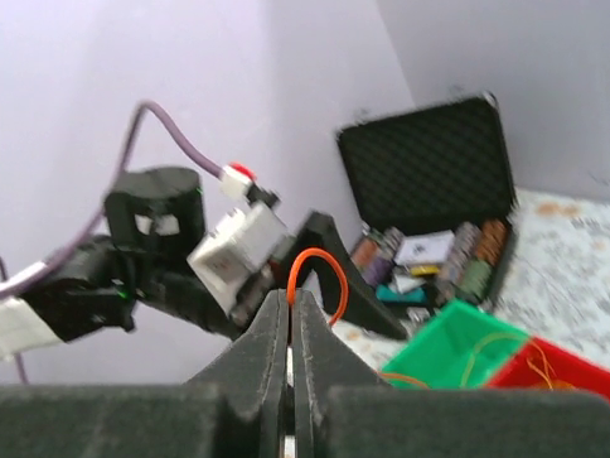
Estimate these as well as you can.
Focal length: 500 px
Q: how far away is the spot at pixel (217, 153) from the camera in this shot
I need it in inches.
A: 33 inches.
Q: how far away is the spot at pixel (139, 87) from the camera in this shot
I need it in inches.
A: 30 inches.
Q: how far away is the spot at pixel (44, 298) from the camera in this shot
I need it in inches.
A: 15 inches.
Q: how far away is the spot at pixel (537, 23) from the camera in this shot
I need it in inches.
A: 29 inches.
